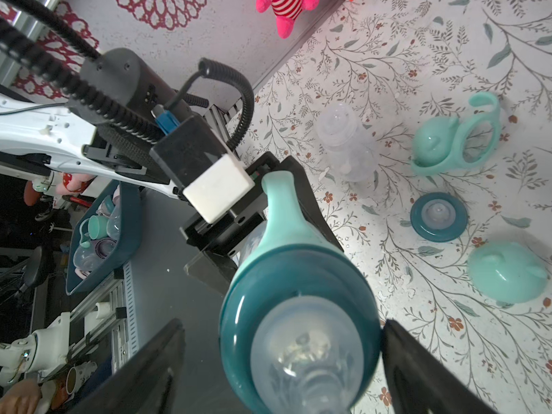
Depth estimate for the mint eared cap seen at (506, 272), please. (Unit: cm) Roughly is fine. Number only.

24

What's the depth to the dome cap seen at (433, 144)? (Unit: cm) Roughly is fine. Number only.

31

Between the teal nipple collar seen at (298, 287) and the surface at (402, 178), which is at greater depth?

surface at (402, 178)

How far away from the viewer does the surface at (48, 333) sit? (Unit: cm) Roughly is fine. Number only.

75

